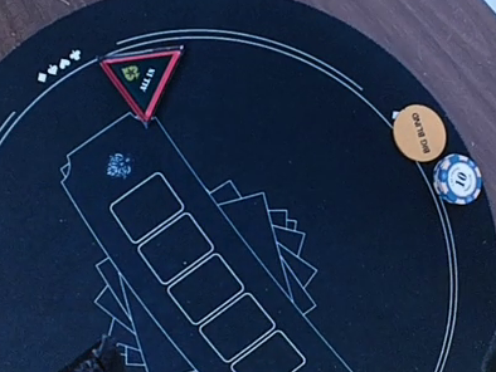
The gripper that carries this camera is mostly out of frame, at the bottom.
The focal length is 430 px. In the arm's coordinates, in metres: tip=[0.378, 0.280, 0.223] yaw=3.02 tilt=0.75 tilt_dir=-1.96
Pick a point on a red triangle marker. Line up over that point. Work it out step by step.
Red triangle marker: at (137, 74)
Going straight down, the gripper lands at: (238, 304)
Gap right in the image ≈ -0.084 m
Gap up in the image ≈ 0.165 m
Image right, in the arm's axes = (cos(yaw), sin(yaw)) = (cos(3.02), sin(3.02)) = (-0.993, 0.121)
Image up, in the arm's axes = (-sin(yaw), cos(yaw)) = (-0.121, -0.993)
Move = gap right × image right + gap up × image up = -0.084 × (-0.993, 0.121) + 0.165 × (-0.121, -0.993) = (0.063, -0.174) m
New position = tip + move = (0.378, 0.280) + (0.063, -0.174) = (0.441, 0.106) m
Length of the move = √(0.063² + (-0.174)²) = 0.185 m
Lined up before moving (within 0.02 m)? 0.185 ≥ 0.02, so no
